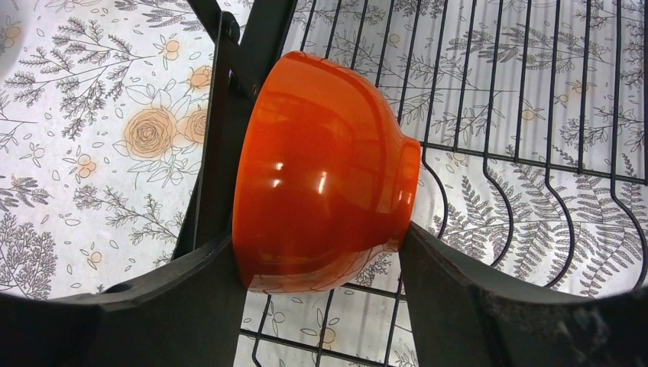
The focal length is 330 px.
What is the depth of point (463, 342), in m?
0.08
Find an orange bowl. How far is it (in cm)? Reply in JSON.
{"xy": [327, 179], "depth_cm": 10.3}
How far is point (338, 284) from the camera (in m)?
0.12
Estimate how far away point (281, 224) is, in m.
0.10
